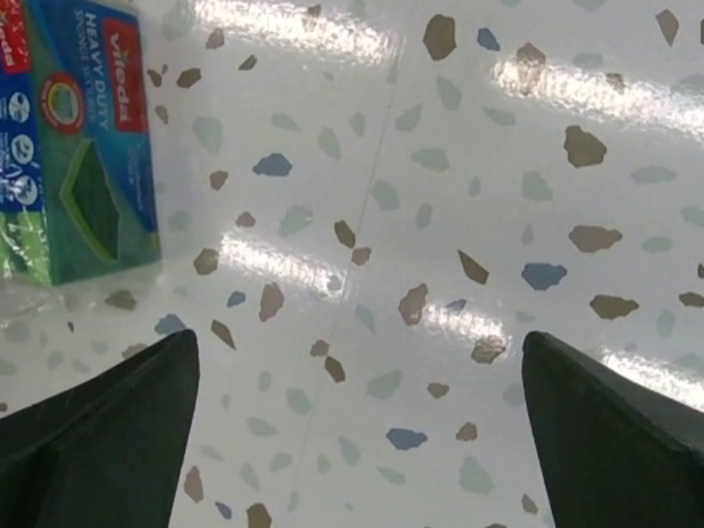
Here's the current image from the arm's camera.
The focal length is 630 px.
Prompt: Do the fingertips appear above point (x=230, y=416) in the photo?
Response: Yes

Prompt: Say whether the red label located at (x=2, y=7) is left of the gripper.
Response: Yes

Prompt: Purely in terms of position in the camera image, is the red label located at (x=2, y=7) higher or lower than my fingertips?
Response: Higher

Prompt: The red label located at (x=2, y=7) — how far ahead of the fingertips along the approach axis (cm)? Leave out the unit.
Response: 14.9

